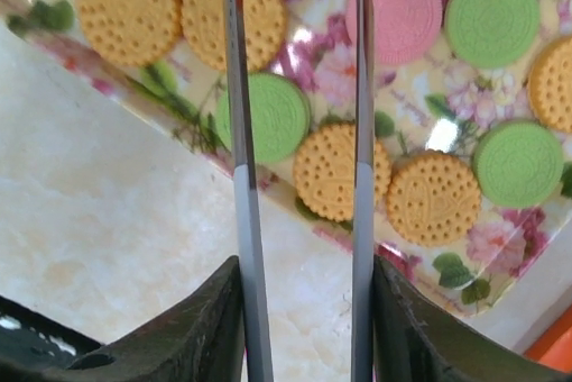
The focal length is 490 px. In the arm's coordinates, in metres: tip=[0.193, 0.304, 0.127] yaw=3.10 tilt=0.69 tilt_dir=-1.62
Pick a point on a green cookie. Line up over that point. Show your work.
Green cookie: at (276, 97)
Where the gripper would land: (314, 205)
Gap right in the image ≈ -0.018 m
Gap up in the image ≈ 0.052 m
Image right, in the arm's axes = (cos(yaw), sin(yaw)) = (cos(3.10), sin(3.10)) = (-0.999, 0.042)
Image up, in the arm's axes = (-sin(yaw), cos(yaw)) = (-0.042, -0.999)
Move = gap right × image right + gap up × image up = -0.018 × (-0.999, 0.042) + 0.052 × (-0.042, -0.999) = (0.016, -0.053) m
Target = tip + move = (0.193, 0.304) + (0.016, -0.053) = (0.209, 0.251) m
Distance to move = √(0.016² + (-0.053)²) = 0.055 m
Lined up before moving (within 0.02 m)? 0.055 ≥ 0.02, so no
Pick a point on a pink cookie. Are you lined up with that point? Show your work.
Pink cookie: at (408, 3)
Where the gripper would land: (314, 205)
Gap right in the image ≈ 0.043 m
Gap up in the image ≈ 0.095 m
Image right, in the arm's axes = (cos(yaw), sin(yaw)) = (cos(3.10), sin(3.10)) = (-0.999, 0.042)
Image up, in the arm's axes = (-sin(yaw), cos(yaw)) = (-0.042, -0.999)
Move = gap right × image right + gap up × image up = 0.043 × (-0.999, 0.042) + 0.095 × (-0.042, -0.999) = (-0.047, -0.093) m
Target = tip + move = (0.193, 0.304) + (-0.047, -0.093) = (0.146, 0.211) m
Distance to move = √((-0.047)² + (-0.093)²) = 0.104 m
Lined up (within 0.02 m)? 0.104 ≥ 0.02, so no
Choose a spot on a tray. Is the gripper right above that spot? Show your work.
Tray: at (444, 99)
Where the gripper would land: (314, 205)
Gap right in the image ≈ 0.064 m
Gap up in the image ≈ 0.052 m
Image right, in the arm's axes = (cos(yaw), sin(yaw)) = (cos(3.10), sin(3.10)) = (-0.999, 0.042)
Image up, in the arm's axes = (-sin(yaw), cos(yaw)) = (-0.042, -0.999)
Move = gap right × image right + gap up × image up = 0.064 × (-0.999, 0.042) + 0.052 × (-0.042, -0.999) = (-0.066, -0.049) m
Target = tip + move = (0.193, 0.304) + (-0.066, -0.049) = (0.127, 0.255) m
Distance to move = √((-0.066)² + (-0.049)²) = 0.082 m
Lined up (within 0.02 m)? 0.082 ≥ 0.02, so no
